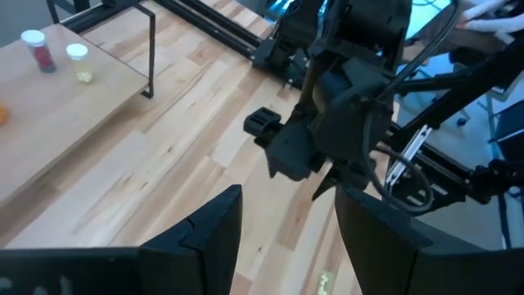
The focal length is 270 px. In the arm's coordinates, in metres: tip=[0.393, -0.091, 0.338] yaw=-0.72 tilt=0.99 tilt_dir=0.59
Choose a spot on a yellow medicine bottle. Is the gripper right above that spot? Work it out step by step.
Yellow medicine bottle: at (77, 50)
Going straight down, the gripper lands at: (185, 288)
Offset right in the picture ~ -0.220 m
Offset up in the picture ~ 0.294 m
Picture right, in the arm's axes = (cos(yaw), sin(yaw)) = (cos(-0.72), sin(-0.72)) = (0.752, -0.659)
Picture up, in the arm's axes = (-sin(yaw), cos(yaw)) = (0.659, 0.752)
Move = offset right * picture right + offset up * picture up = -0.220 * (0.752, -0.659) + 0.294 * (0.659, 0.752) = (0.028, 0.366) m
Target = tip + move = (0.393, -0.091) + (0.028, 0.366) = (0.421, 0.275) m
Length of the move = sqrt(0.028**2 + 0.366**2) = 0.367 m
Lined up (within 0.02 m)? 0.367 >= 0.02, so no
